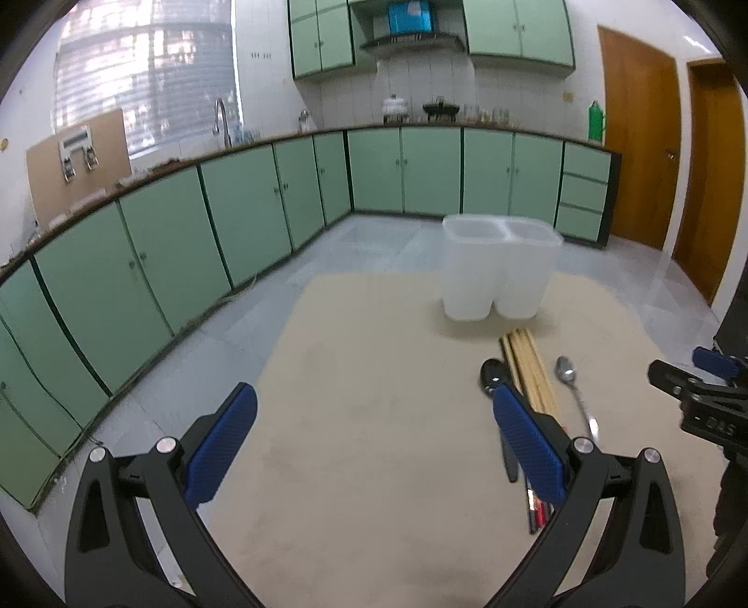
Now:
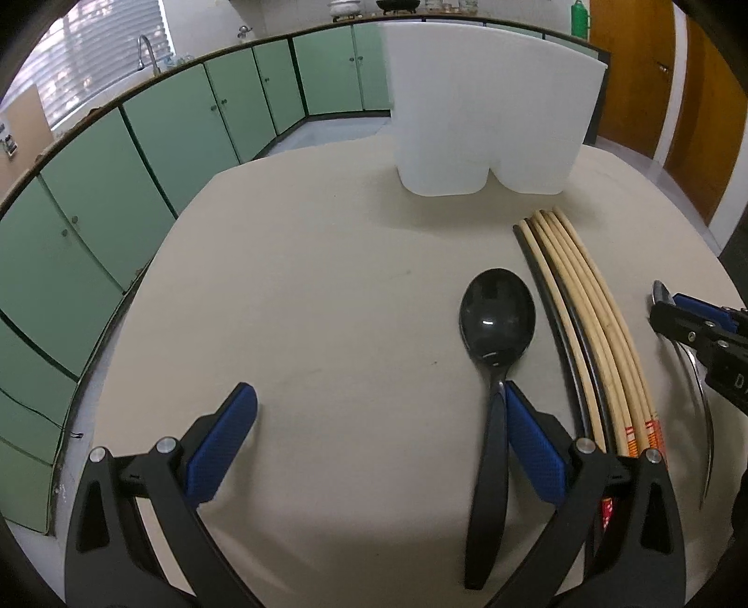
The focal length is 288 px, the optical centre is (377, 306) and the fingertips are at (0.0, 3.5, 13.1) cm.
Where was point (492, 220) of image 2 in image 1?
[490, 335]
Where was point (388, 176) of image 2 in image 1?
[436, 304]
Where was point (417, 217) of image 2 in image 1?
[450, 331]
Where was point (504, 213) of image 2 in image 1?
[497, 331]
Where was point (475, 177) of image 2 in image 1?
[484, 311]
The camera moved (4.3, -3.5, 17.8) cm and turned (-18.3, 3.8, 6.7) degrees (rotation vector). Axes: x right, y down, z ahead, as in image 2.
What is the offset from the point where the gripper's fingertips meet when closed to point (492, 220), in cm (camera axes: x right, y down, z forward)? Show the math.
In image 1: (490, 335)
Lens distortion: too large to triangulate
Depth by eye ≈ 18.0 cm
Right of the camera ≈ 7.9 cm
Down from the camera ≈ -5.9 cm
Offset = (right, down, depth) - fingertips = (7.9, -5.9, 18.0) - (0.0, 3.5, 13.1) = (7.9, -9.4, 4.9) cm
Between the fingers? no
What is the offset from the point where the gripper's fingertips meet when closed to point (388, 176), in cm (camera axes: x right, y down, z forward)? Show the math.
In image 1: (436, 304)
Lens distortion: too large to triangulate
Depth by eye ≈ 22.4 cm
Right of the camera ≈ 1.0 cm
Down from the camera ≈ -10.9 cm
Offset = (right, down, depth) - fingertips = (1.0, -10.9, 22.4) - (0.0, 3.5, 13.1) = (1.0, -14.4, 9.3) cm
Between the fingers? no
